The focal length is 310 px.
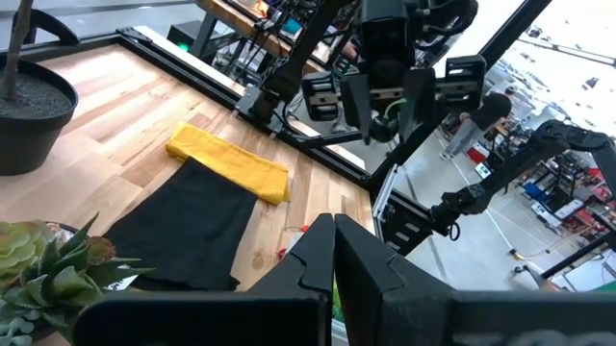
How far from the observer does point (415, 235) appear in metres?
0.921

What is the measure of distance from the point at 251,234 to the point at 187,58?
0.582m

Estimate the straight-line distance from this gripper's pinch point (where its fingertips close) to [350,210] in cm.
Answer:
64.3

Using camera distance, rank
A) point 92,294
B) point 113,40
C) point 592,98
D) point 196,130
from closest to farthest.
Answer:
point 92,294
point 196,130
point 113,40
point 592,98

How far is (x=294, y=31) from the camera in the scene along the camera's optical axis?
6.530 ft

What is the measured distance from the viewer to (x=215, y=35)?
184.8 cm

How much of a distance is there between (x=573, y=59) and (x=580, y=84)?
338mm

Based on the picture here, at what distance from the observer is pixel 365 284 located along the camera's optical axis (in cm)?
6.8

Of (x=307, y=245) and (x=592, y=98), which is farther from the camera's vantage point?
(x=592, y=98)

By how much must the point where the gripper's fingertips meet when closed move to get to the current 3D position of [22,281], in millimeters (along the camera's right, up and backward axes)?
(-222, -59, -119)

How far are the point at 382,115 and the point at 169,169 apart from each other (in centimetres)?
36.1

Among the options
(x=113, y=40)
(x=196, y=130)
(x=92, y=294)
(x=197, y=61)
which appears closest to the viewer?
(x=92, y=294)

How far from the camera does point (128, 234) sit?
382mm

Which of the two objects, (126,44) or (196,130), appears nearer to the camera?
(196,130)

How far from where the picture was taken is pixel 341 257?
0.286 ft

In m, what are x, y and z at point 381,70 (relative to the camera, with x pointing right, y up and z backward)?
(0.076, 0.112, -0.331)

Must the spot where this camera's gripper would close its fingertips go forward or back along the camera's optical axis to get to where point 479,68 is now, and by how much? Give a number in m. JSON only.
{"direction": "forward", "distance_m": 0.234}

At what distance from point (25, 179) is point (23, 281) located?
20.5 centimetres

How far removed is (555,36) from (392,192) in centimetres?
470.2

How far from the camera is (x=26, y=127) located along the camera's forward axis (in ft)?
1.044

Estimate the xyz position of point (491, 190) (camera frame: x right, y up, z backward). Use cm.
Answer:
(48.9, -4.1, -83.5)

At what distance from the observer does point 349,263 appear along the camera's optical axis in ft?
0.262

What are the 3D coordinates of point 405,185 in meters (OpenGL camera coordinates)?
(1.077, -0.107, -3.511)

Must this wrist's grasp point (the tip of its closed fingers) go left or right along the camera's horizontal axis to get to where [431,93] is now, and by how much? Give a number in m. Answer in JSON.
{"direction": "right", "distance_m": 0.120}

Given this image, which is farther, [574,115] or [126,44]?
[574,115]

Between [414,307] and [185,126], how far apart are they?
0.635 meters

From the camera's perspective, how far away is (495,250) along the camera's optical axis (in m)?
3.627
